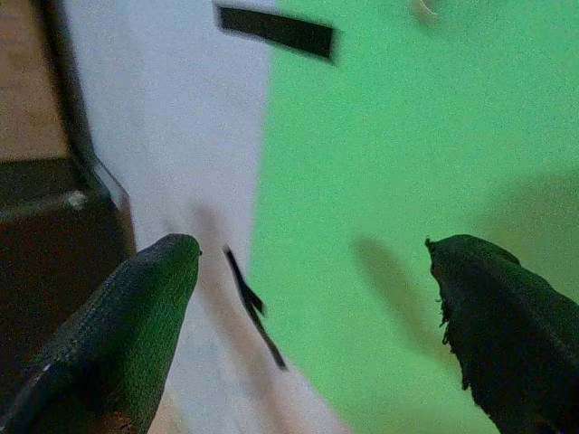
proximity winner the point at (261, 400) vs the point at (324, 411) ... The point at (324, 411)
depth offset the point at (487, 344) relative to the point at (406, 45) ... -2.8 in
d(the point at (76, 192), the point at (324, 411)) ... 18.2 in
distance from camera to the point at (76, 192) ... 21.4 in
